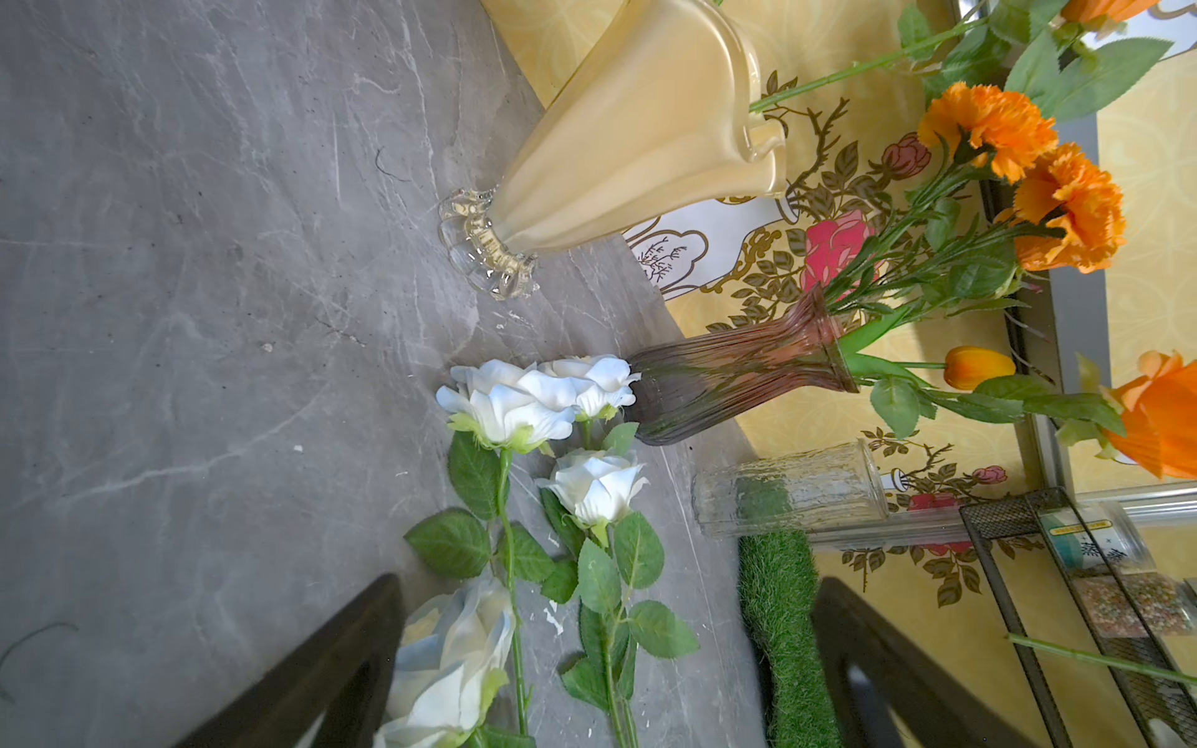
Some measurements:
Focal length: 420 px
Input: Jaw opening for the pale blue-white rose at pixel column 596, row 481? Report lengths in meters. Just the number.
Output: 0.061
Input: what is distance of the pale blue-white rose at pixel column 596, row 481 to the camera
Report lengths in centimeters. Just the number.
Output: 29.7
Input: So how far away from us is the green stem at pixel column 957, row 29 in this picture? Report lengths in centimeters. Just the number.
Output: 29.5
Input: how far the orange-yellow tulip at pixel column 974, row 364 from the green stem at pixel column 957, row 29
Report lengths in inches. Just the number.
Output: 9.1
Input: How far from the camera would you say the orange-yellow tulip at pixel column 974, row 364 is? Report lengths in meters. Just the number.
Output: 0.337
